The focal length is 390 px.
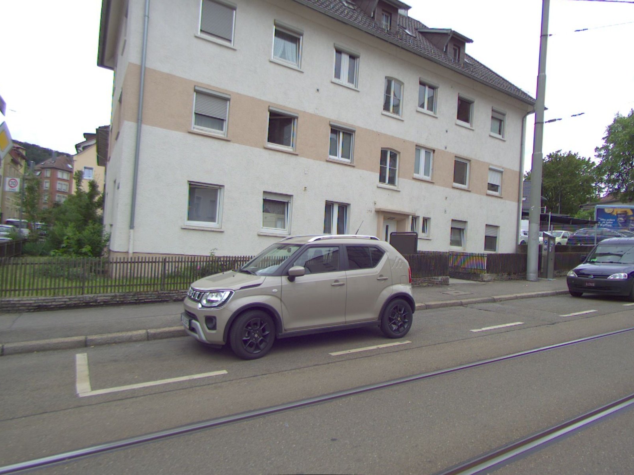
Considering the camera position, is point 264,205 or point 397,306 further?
point 264,205

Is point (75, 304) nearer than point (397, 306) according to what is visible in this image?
No

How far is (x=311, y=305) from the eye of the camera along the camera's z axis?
539cm

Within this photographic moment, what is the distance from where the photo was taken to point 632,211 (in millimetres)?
37782

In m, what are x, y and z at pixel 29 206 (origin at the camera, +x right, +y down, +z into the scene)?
(-12.50, -1.28, 17.02)

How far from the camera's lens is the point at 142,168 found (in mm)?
11494

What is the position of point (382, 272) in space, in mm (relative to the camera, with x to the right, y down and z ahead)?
(1026, 529, 6135)

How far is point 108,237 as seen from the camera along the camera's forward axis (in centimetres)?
1270

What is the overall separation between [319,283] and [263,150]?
898 centimetres

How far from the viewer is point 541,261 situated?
14843 millimetres

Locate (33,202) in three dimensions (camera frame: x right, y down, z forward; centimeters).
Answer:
(-1241, -148, 1714)

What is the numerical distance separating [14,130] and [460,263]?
13.2m

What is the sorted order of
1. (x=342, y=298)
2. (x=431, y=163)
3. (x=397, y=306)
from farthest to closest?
(x=431, y=163), (x=397, y=306), (x=342, y=298)

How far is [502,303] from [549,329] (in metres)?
2.60

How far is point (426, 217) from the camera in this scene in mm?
17759

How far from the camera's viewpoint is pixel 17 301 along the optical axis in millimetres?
6883

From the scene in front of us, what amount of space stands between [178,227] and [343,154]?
22.7ft

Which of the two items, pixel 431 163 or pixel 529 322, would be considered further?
pixel 431 163

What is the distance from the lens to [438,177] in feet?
59.2

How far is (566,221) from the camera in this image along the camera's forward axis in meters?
36.5

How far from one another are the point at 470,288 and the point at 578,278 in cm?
295

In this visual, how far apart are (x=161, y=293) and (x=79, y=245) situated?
6.39m

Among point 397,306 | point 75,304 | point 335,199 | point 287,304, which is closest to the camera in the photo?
point 287,304
